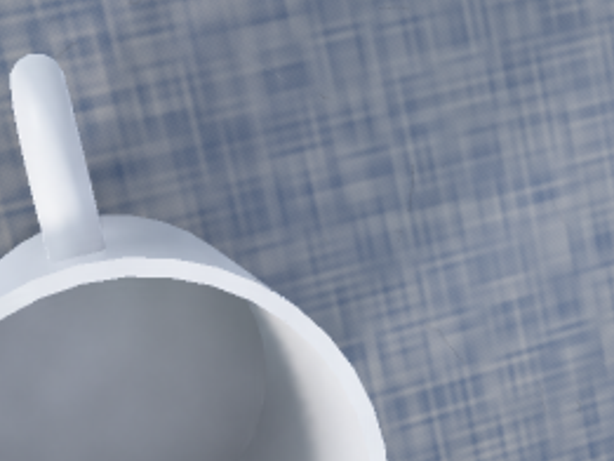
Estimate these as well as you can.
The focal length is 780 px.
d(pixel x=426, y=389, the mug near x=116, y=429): 3 in
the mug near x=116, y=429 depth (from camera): 8 in
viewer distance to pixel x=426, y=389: 9 in
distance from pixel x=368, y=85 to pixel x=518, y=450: 4 in
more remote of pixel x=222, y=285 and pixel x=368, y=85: pixel x=368, y=85
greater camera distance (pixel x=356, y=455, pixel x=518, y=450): pixel x=518, y=450
